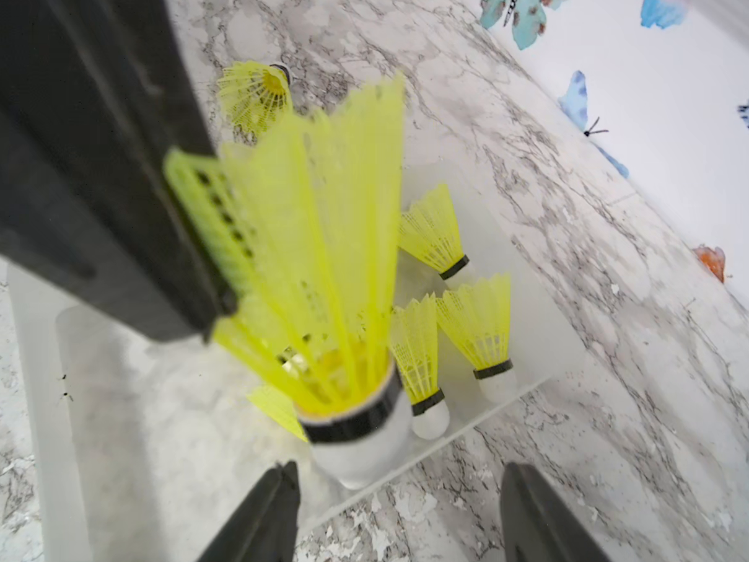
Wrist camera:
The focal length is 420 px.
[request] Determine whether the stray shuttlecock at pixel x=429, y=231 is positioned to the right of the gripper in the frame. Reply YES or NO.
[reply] YES
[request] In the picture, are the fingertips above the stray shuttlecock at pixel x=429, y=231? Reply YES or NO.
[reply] NO.
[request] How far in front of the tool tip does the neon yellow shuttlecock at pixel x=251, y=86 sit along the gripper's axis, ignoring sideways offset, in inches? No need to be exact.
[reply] The neon yellow shuttlecock at pixel x=251, y=86 is 12in ahead.
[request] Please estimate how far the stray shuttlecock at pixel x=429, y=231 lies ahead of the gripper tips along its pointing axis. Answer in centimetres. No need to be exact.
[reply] The stray shuttlecock at pixel x=429, y=231 is 22cm ahead.
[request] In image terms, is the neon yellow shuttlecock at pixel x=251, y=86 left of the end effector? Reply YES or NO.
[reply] YES
